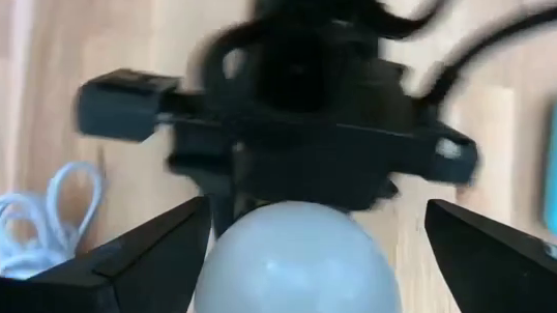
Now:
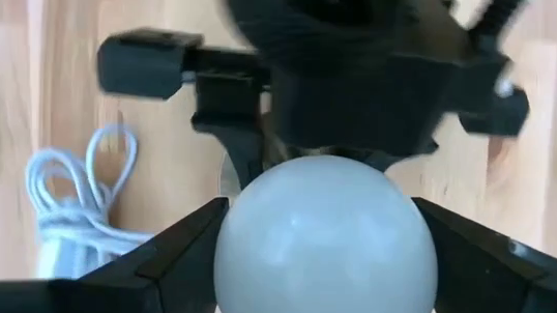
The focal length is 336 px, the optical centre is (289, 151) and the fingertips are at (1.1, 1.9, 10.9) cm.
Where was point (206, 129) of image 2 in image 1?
[182, 171]
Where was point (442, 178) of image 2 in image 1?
[414, 213]
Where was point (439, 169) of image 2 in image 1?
[411, 204]
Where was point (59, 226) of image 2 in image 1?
[22, 267]
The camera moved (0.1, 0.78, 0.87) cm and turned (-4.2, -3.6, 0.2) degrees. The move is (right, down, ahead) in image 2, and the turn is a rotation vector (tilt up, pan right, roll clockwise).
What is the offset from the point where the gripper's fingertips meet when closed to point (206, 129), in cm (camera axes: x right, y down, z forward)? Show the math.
In image 1: (182, 171)
Lens distortion: small, but the shift is too small to rely on once the turn is undone
Depth by eye: about 13.6 cm
Right of the camera = (x - centre x) * depth / focal length = (206 - 289) * 13.6 / 336 = -3.4 cm
Down from the camera = (y - centre y) * depth / focal length = (129 - 151) * 13.6 / 336 = -0.9 cm
Offset = (right, down, depth) - fingertips = (-3.4, -0.9, 13.6) - (1.1, 1.9, 10.9) = (-4.5, -2.8, 2.7) cm
Between the fingers? no
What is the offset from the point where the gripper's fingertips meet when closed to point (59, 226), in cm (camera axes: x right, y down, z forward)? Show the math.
In image 1: (22, 267)
Lens distortion: small
Corrected for the turn = (22, 267) rotated by (4.2, 3.6, -0.2) degrees = (60, 236)
Shift in y = 236 - 226 = 10 px
Pixels from centre = 236 - 151 = 85 px
Depth = (focal length * move down - pixels from centre * move ahead) / shift = (336 * 0.78 - 85 * 0.87) / 10 = (262.08 - 73.95) / 10 = 188.13 / 10 = 18.8 cm
Right of the camera: about -13.1 cm
Down from the camera: about 4.2 cm
Offset = (right, down, depth) - fingertips = (-13.1, 4.2, 18.8) - (1.1, 1.9, 10.9) = (-14.2, 2.3, 7.9) cm
Between the fingers? no
